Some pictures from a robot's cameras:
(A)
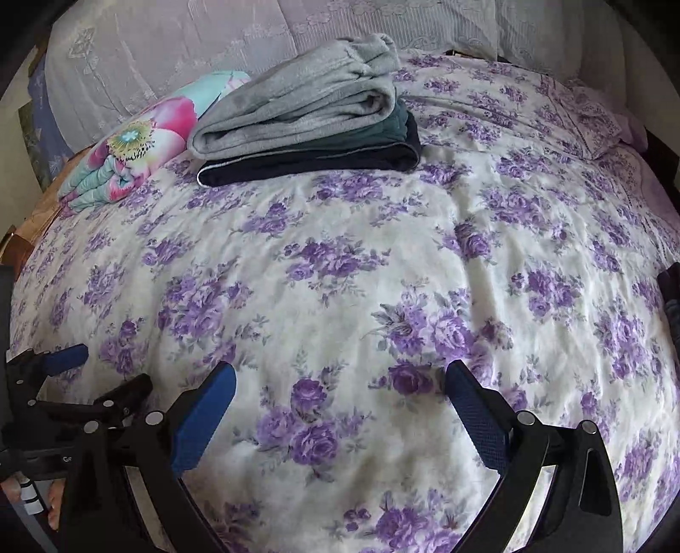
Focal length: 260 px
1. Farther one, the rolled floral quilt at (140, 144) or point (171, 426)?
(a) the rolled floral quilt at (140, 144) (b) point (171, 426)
(a) the rolled floral quilt at (140, 144)
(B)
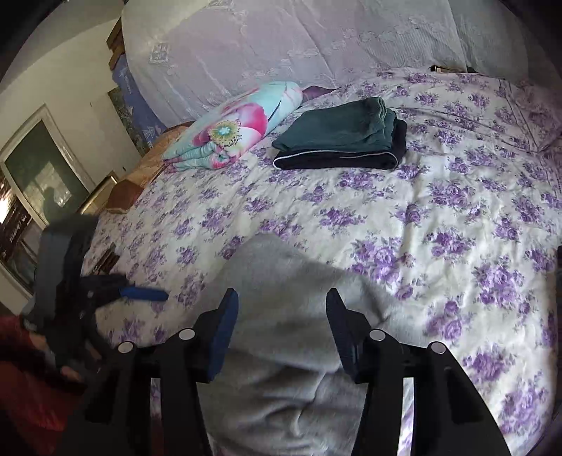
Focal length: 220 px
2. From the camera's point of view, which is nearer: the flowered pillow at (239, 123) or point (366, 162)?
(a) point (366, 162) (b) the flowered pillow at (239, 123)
(a) point (366, 162)
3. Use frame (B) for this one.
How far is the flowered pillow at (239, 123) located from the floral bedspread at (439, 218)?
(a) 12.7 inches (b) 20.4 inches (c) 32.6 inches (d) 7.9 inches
(b) 20.4 inches
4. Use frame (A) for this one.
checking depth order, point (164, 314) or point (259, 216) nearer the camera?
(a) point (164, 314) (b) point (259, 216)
(a) point (164, 314)
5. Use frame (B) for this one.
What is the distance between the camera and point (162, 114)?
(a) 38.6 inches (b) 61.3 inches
(a) 38.6 inches
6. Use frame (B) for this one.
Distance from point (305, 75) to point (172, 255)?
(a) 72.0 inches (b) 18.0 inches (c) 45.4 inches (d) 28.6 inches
(d) 28.6 inches
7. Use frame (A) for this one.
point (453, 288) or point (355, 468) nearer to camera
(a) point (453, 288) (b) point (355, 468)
(b) point (355, 468)
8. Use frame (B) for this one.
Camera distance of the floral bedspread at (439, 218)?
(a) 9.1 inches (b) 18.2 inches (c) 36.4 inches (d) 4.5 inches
(a) 9.1 inches
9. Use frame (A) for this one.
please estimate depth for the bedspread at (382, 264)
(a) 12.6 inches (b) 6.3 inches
(b) 6.3 inches
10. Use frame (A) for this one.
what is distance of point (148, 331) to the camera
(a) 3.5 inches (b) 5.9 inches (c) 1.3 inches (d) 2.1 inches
(b) 5.9 inches
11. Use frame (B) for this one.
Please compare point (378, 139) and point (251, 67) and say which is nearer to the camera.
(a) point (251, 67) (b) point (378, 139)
(b) point (378, 139)
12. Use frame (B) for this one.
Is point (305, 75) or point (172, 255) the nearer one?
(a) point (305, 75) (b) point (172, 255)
(b) point (172, 255)
